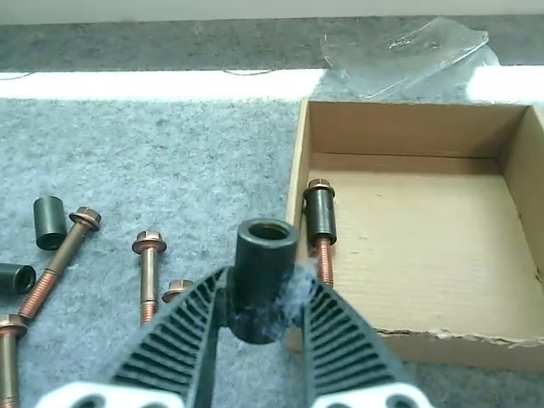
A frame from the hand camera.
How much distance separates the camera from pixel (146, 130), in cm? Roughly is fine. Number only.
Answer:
32
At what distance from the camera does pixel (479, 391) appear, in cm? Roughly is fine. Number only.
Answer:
19
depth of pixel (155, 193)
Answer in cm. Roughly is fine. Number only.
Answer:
28
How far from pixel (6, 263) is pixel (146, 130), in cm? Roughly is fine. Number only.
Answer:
14
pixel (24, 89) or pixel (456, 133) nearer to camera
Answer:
pixel (456, 133)
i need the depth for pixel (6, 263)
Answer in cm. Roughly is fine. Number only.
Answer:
23
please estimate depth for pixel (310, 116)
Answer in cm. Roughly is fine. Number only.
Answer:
27
